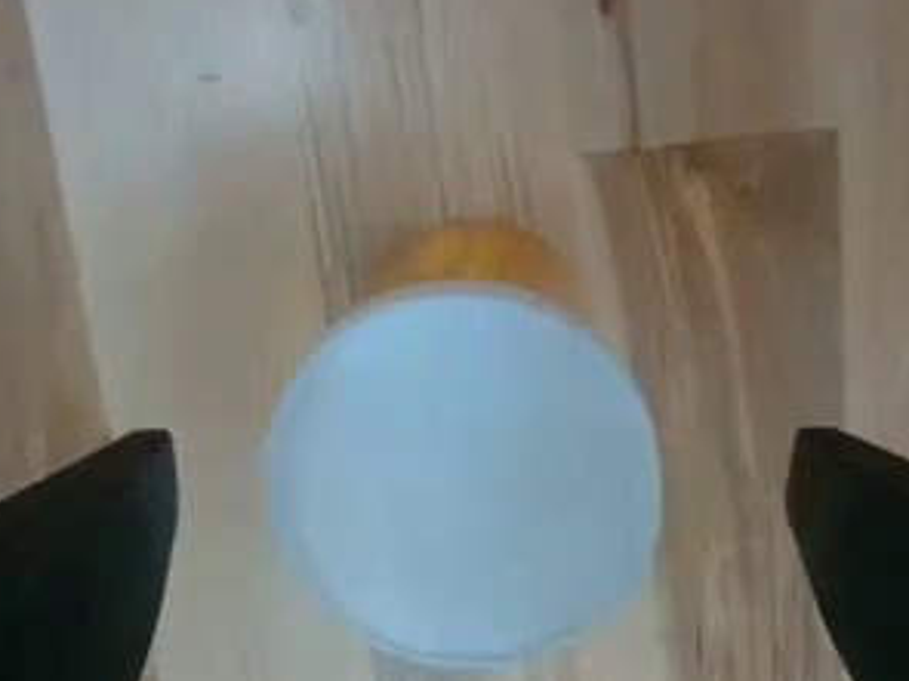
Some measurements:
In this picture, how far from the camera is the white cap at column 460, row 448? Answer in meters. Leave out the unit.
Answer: 0.109
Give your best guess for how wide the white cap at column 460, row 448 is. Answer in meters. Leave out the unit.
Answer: 0.043
